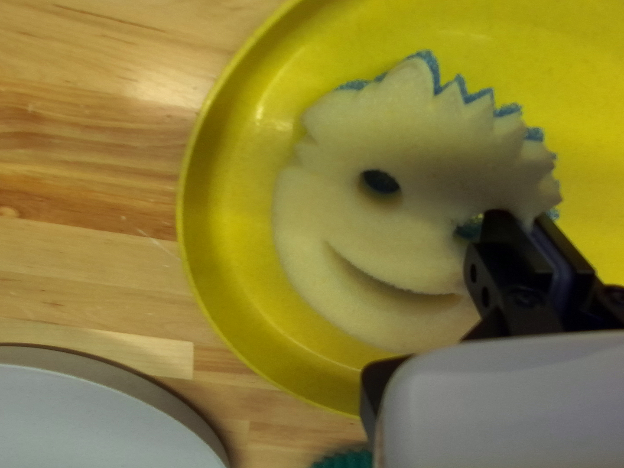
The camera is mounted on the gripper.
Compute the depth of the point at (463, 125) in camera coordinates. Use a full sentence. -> Along the camera's viewing axis, the point at (463, 125) is 13.4 cm out.
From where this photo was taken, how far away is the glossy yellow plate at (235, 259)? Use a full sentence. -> In this image, the depth of the glossy yellow plate at (235, 259) is roughly 23.1 cm.
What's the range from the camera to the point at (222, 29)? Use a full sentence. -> The photo places the point at (222, 29) at a depth of 17.8 cm.
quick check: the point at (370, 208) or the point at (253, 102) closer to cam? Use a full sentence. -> Between the point at (370, 208) and the point at (253, 102), the lens is nearest to the point at (370, 208).
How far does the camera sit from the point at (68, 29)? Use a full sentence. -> The point at (68, 29) lies at roughly 18.0 cm from the camera.
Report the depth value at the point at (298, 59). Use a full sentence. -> From the lens, the point at (298, 59) is about 17.8 cm away.
